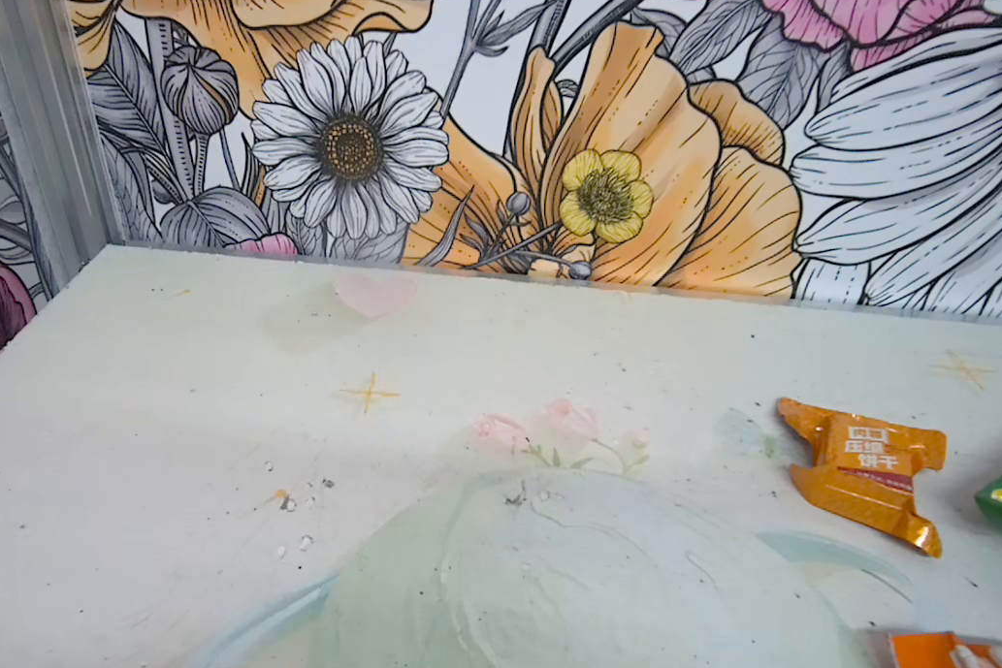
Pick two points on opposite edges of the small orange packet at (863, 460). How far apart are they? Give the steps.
Physical size ≈ 4.6 cm
Endpoints: (851, 519), (873, 418)
Apparent size = √((873 - 851)² + (519 - 418)²) = 103 px
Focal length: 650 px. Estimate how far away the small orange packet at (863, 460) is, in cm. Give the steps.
Distance from the camera = focal length · physical size / apparent size = 650 · 4.6 / 103 = 29.0 cm
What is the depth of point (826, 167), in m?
0.395
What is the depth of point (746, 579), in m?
0.253
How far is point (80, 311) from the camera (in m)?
0.380
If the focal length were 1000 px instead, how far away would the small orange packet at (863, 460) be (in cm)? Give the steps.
Distance from the camera = focal length · physical size / apparent size = 1000 · 4.6 / 103 = 44.7 cm
